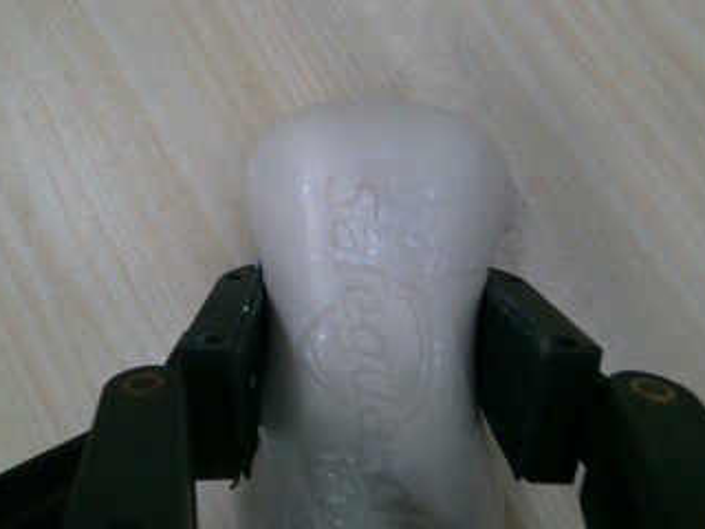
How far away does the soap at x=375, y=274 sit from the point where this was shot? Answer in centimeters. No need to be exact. 7 centimeters
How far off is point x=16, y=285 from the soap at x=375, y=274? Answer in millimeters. 90 millimeters
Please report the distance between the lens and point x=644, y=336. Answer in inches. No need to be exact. 4 inches
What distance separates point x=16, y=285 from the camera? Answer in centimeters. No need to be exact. 11 centimeters
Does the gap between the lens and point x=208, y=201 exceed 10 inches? no
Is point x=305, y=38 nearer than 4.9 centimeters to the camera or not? no
